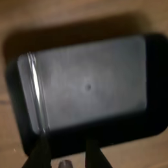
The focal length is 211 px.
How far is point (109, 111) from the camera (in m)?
0.286
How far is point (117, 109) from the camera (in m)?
0.288
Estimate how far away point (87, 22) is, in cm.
24.8
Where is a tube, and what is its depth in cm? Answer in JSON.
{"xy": [36, 94], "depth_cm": 26.1}
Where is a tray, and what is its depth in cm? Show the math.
Location: (124, 87)
Endpoints: (84, 44), (106, 146)
Apparent size = sqrt((106 - 84)^2 + (146 - 44)^2) = 104 px
Actual size: about 13.4 cm
Distance = focal length * actual size / apparent size = 211 * 13.4 / 104 = 27.2 cm
